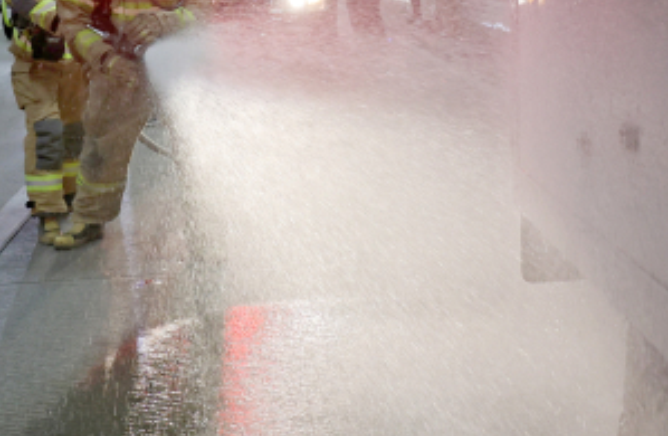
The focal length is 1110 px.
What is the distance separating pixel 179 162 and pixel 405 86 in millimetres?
4719

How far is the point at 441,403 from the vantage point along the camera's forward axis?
3594 mm

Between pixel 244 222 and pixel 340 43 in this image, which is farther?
pixel 340 43

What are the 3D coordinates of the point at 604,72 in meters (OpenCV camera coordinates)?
(0.55, -0.29, 2.21)

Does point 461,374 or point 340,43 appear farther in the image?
point 340,43

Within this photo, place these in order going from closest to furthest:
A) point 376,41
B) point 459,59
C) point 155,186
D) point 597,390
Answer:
point 597,390
point 155,186
point 459,59
point 376,41

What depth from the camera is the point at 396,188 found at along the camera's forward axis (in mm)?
7286

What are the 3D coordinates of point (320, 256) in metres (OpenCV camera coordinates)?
(-0.06, 0.19, 5.53)

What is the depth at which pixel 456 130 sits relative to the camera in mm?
9264

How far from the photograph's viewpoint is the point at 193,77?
44.2 feet

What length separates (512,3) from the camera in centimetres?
311

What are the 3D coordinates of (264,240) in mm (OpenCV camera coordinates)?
(-361, 114, 5875)

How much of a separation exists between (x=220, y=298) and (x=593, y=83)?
2868 millimetres

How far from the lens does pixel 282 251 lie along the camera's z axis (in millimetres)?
5627

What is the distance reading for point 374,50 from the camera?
1794 centimetres

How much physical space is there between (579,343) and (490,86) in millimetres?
8616

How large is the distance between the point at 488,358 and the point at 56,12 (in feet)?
9.69

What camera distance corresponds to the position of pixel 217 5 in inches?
539

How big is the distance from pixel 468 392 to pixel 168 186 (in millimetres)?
4180

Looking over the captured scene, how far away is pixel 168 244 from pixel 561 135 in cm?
360

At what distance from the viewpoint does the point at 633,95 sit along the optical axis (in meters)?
2.04

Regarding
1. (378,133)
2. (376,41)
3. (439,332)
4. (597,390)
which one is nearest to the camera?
(597,390)

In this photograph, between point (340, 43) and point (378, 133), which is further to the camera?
point (340, 43)
